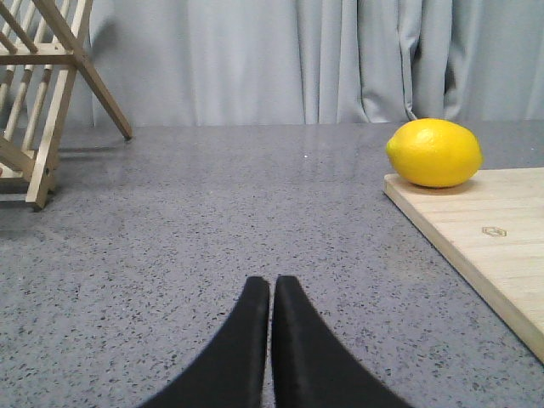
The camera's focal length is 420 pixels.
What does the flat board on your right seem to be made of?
It seems to be made of light-coloured wood.
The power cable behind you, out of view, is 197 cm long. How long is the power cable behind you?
The power cable is 197 cm long.
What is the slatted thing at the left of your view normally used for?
Probably holding or drying dishes
quick q: the spot at column 297, row 372 under 10 centimeters from the cam? Return JSON.
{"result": true}
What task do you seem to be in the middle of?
Possibly moving the yellow object
